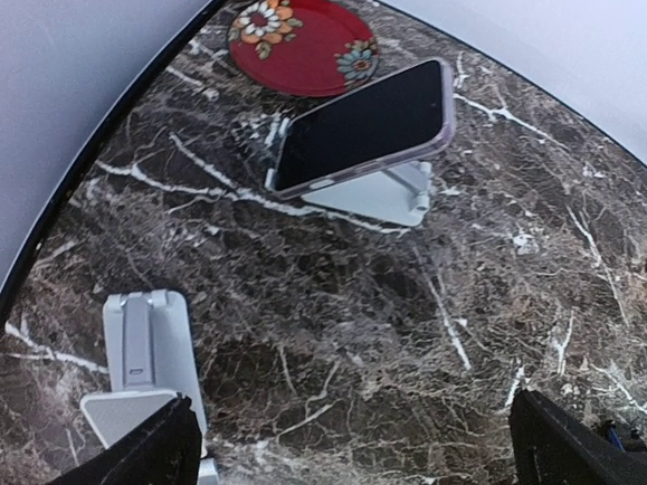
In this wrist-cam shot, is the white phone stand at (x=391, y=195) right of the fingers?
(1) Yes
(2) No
1

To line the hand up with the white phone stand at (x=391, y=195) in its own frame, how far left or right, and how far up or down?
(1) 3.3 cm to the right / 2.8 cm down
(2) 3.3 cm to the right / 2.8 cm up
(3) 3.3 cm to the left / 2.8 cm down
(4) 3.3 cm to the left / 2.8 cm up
1

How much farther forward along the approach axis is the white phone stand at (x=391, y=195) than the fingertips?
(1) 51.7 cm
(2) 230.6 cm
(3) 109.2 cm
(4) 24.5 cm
4

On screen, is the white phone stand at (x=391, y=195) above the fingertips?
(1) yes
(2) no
1

